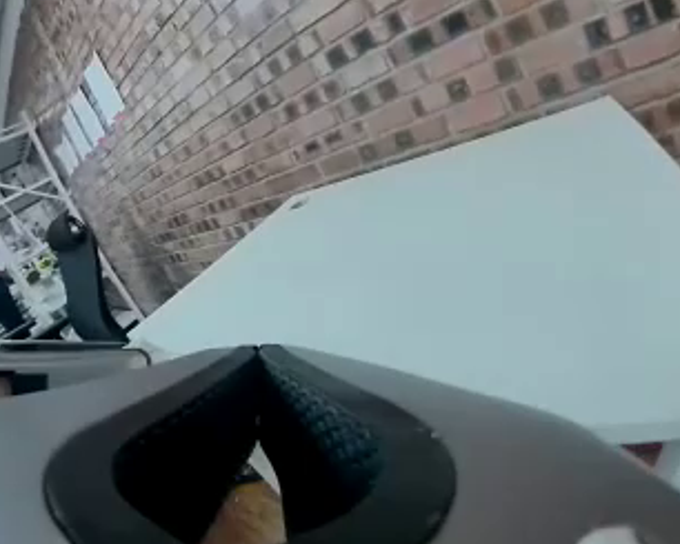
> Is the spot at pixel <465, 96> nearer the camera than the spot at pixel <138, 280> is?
Yes.
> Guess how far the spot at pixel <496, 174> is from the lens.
Somewhere near 49.3 cm.
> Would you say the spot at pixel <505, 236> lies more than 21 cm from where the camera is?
Yes.
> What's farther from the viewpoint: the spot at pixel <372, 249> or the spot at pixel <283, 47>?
The farther one is the spot at pixel <283, 47>.
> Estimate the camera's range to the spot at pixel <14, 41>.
122.6 cm or so.
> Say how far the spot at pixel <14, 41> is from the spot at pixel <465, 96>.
About 276.5 cm, straight-line.
